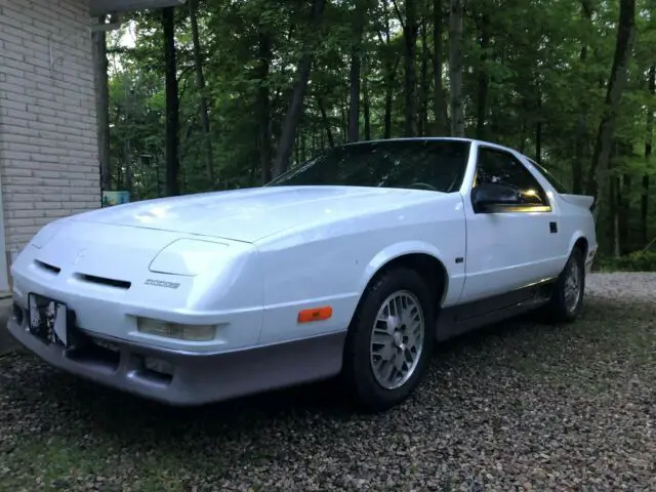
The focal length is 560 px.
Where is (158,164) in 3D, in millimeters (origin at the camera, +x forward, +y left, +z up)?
(28266, 8550, 4107)

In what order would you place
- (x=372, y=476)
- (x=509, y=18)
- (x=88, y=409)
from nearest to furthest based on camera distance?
(x=372, y=476), (x=88, y=409), (x=509, y=18)

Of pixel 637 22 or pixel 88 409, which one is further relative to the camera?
pixel 637 22

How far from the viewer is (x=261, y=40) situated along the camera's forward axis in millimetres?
12227

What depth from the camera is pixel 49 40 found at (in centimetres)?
516

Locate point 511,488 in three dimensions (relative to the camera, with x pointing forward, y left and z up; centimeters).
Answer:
(227, -74, -98)

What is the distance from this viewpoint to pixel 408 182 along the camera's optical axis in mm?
3629

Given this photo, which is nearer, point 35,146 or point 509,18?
point 35,146

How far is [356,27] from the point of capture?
942 centimetres

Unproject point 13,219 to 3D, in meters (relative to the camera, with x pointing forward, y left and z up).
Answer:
(4.71, 2.64, 0.22)

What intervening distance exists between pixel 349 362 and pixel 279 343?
49cm

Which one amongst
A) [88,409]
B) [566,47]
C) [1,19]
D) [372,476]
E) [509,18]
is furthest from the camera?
[566,47]

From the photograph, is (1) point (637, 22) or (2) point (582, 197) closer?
(2) point (582, 197)

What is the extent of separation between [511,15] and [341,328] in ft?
30.2

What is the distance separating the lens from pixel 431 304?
3.19 m

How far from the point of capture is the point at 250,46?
12500 millimetres

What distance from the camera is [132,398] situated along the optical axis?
2.96 metres

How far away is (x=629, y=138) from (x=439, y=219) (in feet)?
54.9

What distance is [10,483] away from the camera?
2.17 m

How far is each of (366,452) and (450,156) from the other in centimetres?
216

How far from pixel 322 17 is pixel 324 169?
256 inches

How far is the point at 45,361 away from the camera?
2613mm

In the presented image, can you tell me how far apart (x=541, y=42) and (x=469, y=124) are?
3.70 metres
